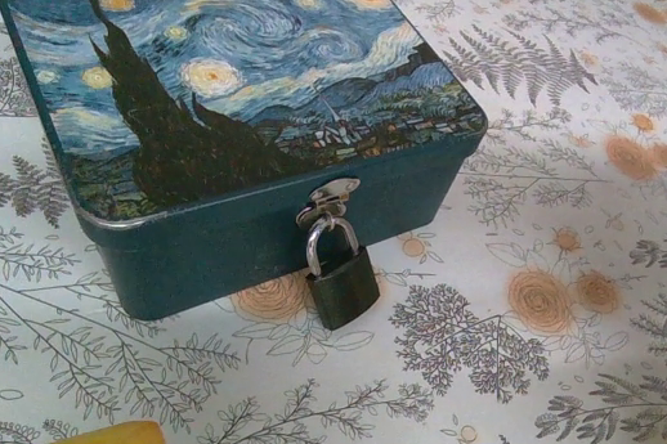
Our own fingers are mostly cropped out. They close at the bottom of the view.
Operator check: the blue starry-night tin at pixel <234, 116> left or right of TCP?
Left.
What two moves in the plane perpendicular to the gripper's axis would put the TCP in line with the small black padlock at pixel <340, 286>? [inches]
The sideways and vertical offset from the gripper's axis to the small black padlock at pixel <340, 286> is 1.2 in to the left and 1.5 in down.
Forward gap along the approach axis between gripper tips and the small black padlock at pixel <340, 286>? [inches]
5.0 in along the approach axis.
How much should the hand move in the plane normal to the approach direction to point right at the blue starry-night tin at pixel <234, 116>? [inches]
Go 2.7 in to the left and 1.4 in up.
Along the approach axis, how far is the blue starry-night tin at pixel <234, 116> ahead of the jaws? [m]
0.129 m ahead.
